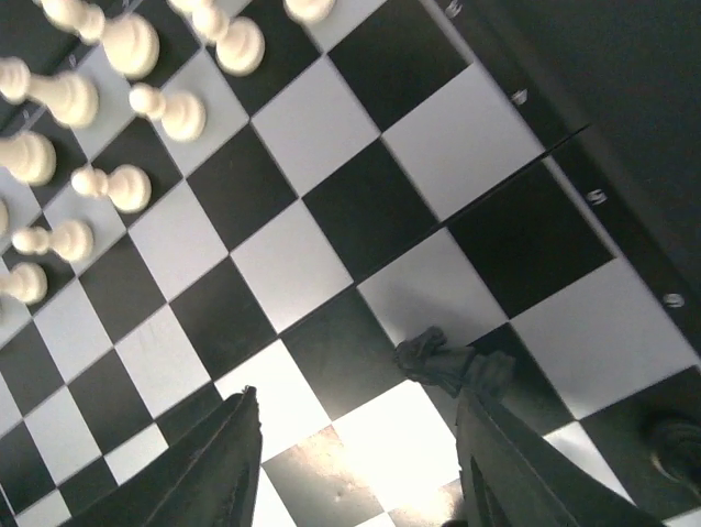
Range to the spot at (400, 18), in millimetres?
Somewhere near 124 mm.
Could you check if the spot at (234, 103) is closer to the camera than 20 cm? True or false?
true
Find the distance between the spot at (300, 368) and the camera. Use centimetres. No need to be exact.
Around 14 cm.
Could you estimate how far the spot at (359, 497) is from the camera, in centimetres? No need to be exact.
Roughly 13 cm from the viewpoint.
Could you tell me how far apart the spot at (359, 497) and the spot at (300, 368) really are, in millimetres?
Around 44 mm, point to point.
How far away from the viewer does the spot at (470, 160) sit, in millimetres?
Depth: 120 mm.
